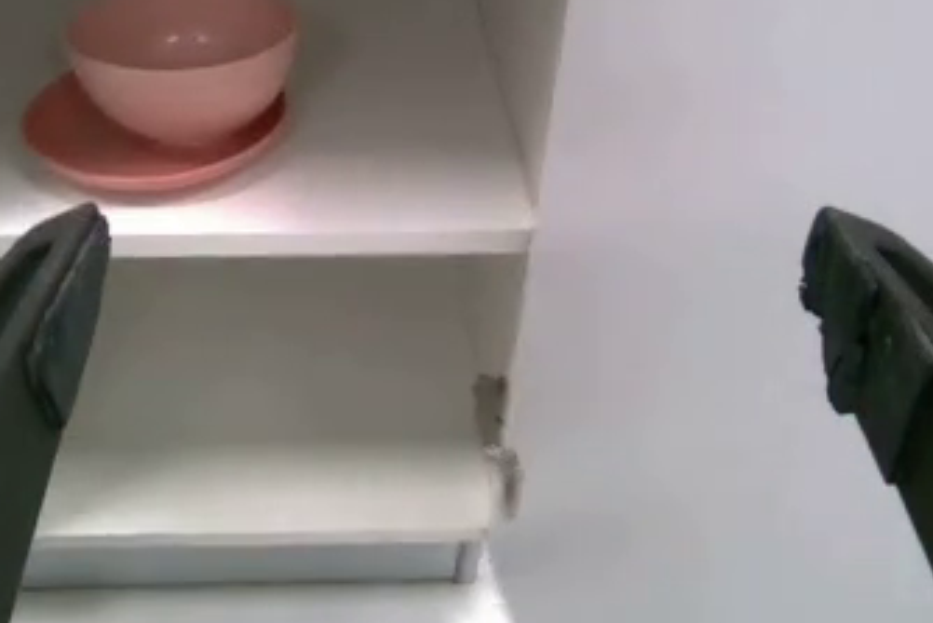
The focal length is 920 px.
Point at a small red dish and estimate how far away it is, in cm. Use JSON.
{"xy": [96, 155], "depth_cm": 53.6}
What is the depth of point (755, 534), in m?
0.344
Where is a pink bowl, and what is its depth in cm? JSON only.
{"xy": [182, 46], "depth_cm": 60.6}
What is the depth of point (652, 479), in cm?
43.3
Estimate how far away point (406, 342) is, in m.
0.807
